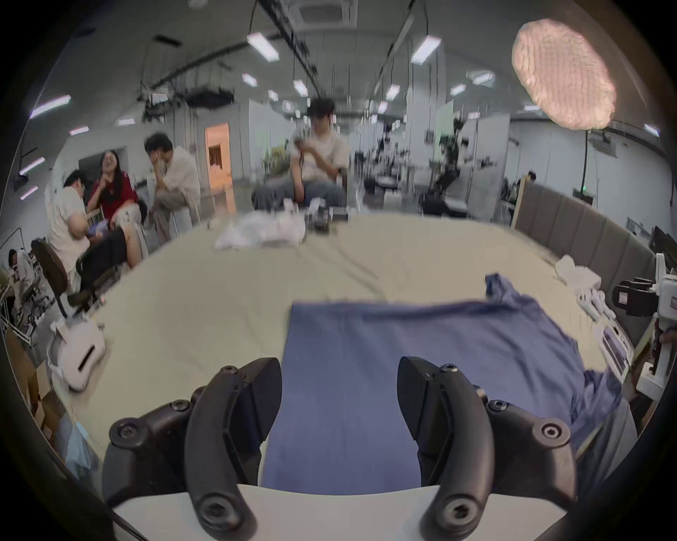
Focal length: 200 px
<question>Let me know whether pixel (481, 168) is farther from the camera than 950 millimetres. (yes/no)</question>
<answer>yes</answer>
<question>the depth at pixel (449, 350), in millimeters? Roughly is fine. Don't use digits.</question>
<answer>three hundred ten millimetres</answer>
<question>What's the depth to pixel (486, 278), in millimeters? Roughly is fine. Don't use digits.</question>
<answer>four hundred ninety-two millimetres</answer>
